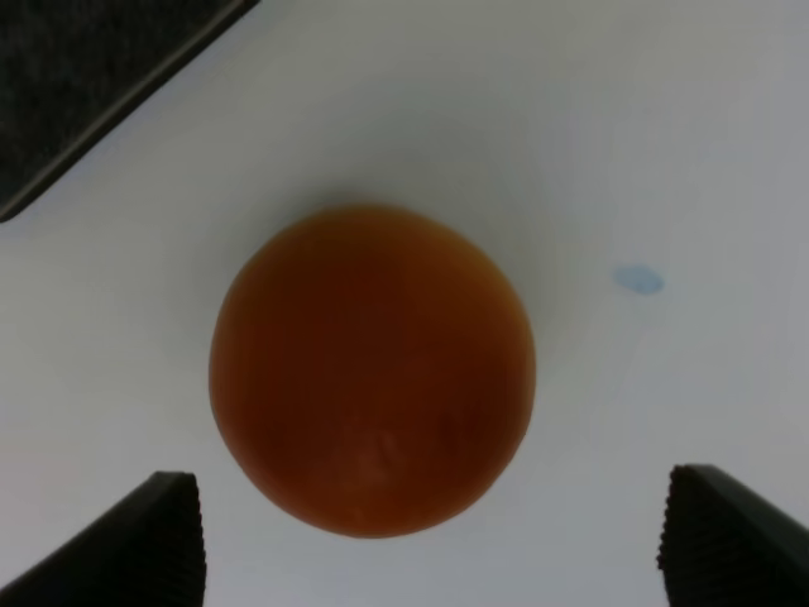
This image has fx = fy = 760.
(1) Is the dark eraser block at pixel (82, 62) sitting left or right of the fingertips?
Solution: Left
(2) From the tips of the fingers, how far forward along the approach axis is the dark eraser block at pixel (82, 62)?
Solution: 4.1 centimetres
